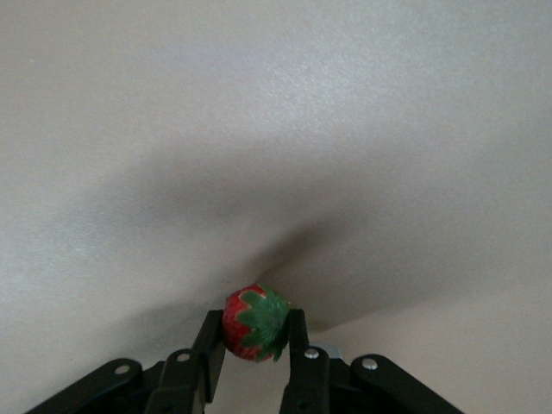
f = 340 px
How far is the spot at (405, 318) from me, looking through this camera in inches? Round it. 6 in
How far is the spot at (364, 100) from me, looking through this camera in inches? Round it. 6 in
How far is the spot at (355, 259) from me, looking through this camera in inches? Round it. 6 in
How far is the spot at (539, 388) from me, looking through this camera in inches? Round it. 7 in
How far is the spot at (66, 293) from me, looking through this camera in inches? Round it. 6 in
